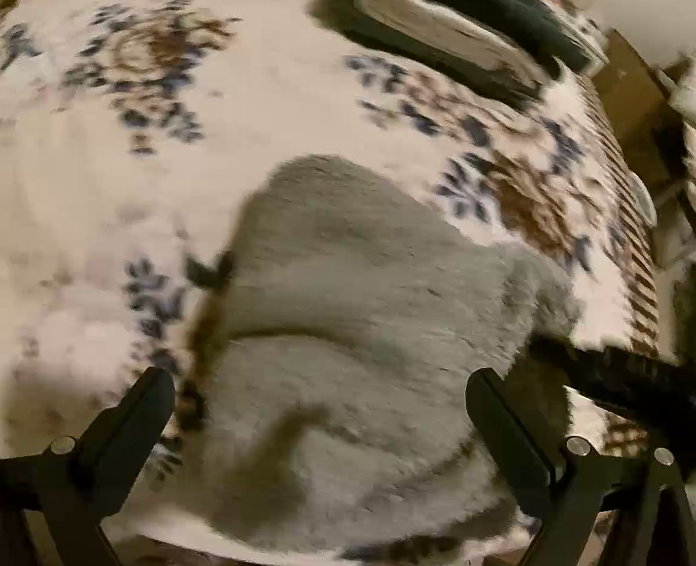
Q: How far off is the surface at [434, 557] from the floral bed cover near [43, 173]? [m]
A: 0.476
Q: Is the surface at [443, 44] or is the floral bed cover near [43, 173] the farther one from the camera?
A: surface at [443, 44]
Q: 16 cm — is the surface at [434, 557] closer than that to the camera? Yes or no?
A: no
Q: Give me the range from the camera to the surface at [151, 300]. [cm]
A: 21.3
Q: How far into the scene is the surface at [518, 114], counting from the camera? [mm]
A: 423
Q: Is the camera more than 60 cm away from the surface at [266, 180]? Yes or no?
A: no
